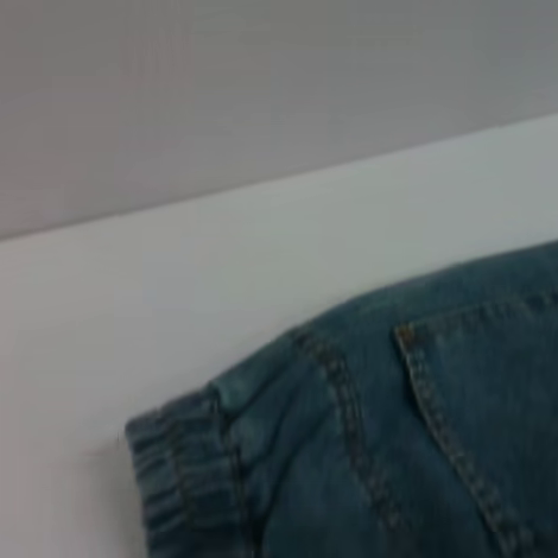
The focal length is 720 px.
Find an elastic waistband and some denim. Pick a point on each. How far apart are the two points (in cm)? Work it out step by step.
Elastic waistband: pixel (182, 450), depth ≈ 29.3 cm
Denim: pixel (454, 420), depth ≈ 31.6 cm
Offset across the image ≈ 11.6 cm
Depth offset = 31.6 - 29.3 = 2.3 cm
Total distance = √(offset across the image² + depth offset²) = √(11.6² + 2.3²) = 11.8 cm
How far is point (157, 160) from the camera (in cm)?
40.4
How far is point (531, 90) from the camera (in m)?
0.46
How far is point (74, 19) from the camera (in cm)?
33.2
